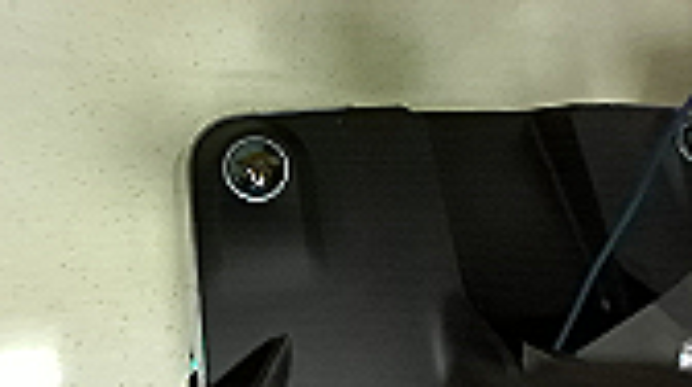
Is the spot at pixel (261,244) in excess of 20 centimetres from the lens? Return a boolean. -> true
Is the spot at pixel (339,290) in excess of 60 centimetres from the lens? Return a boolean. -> false
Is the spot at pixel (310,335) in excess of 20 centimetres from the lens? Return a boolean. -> true
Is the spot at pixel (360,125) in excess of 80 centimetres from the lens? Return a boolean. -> false
